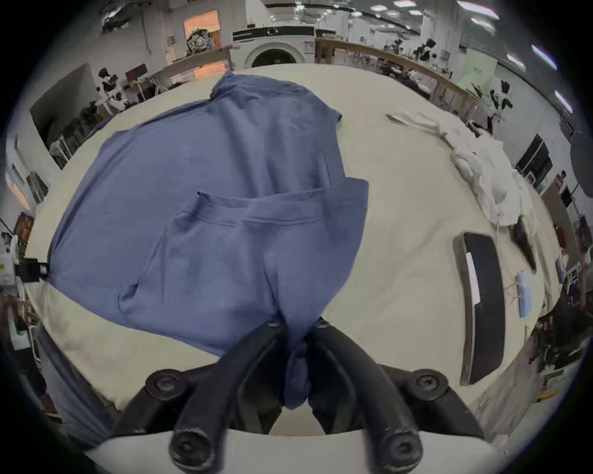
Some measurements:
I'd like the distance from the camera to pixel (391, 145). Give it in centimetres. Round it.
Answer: About 21 cm from the camera.
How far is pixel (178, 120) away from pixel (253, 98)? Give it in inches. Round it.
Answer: The distance is about 7 in.
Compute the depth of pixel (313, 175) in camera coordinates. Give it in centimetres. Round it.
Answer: Close to 16 cm.
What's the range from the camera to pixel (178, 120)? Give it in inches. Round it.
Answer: The camera is 11 in from pixel (178, 120).
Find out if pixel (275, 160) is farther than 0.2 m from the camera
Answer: No.
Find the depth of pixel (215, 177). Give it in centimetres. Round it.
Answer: The depth is 17 cm.
